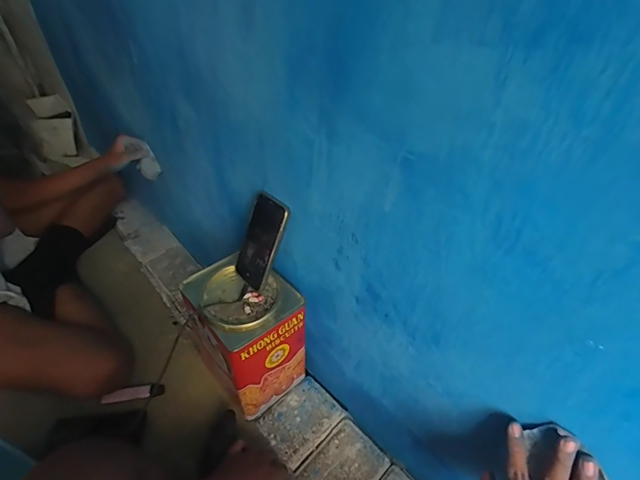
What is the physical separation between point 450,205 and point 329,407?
511 millimetres

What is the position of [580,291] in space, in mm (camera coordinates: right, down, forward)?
(194, 38, 282)

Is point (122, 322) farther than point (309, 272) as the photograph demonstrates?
Yes

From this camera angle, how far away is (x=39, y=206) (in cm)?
94.2

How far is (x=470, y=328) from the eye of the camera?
0.381 metres

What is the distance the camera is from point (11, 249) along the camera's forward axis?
0.859 metres

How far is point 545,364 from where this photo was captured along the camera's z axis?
1.094 ft

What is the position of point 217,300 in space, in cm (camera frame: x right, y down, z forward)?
(-16.7, 9.9, 61.6)

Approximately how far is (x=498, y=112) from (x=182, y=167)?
770 millimetres

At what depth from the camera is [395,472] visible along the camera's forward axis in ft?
2.072

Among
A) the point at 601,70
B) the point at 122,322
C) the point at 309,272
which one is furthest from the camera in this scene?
the point at 122,322

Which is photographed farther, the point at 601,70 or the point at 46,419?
the point at 46,419

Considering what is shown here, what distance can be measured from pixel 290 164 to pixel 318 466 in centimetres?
50.3

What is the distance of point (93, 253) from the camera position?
101.2cm

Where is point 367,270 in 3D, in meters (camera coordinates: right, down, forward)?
(0.059, 0.038, 0.473)

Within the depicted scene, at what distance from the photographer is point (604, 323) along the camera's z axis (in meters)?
0.279

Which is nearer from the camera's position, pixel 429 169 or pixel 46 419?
pixel 429 169

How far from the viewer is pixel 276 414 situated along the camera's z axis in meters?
0.703

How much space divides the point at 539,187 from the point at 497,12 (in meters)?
0.121

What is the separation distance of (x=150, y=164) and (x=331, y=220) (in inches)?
24.49

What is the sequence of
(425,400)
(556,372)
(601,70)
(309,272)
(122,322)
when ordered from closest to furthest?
(601,70) < (556,372) < (425,400) < (309,272) < (122,322)

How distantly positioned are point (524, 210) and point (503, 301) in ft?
0.296

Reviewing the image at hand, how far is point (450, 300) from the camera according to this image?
386 mm
